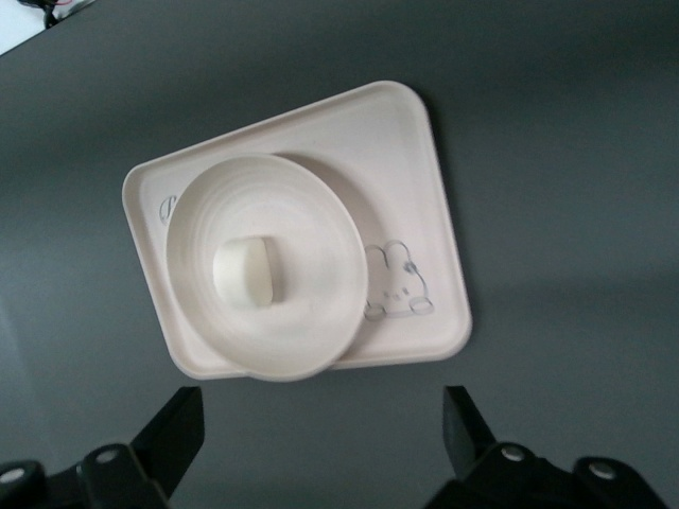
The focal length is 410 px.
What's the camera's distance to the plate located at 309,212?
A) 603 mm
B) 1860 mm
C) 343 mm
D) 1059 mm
C
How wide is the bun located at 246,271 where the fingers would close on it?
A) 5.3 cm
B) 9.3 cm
A
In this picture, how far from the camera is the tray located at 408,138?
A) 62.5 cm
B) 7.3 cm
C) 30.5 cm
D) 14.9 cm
C
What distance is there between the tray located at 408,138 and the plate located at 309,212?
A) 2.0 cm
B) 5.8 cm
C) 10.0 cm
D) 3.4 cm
C
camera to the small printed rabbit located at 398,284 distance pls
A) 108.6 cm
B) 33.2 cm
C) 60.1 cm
B
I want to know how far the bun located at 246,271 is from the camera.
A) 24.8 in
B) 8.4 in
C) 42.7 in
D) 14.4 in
D
